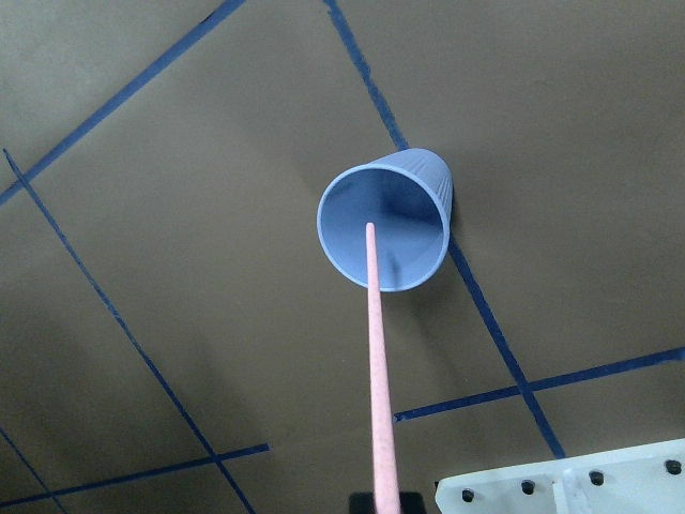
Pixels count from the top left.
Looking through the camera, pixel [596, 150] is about 340 millimeters away.
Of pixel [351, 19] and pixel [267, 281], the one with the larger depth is pixel [267, 281].
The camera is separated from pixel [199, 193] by 470 millimeters.
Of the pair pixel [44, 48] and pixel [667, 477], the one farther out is pixel [44, 48].
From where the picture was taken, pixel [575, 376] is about 411 millimeters away.
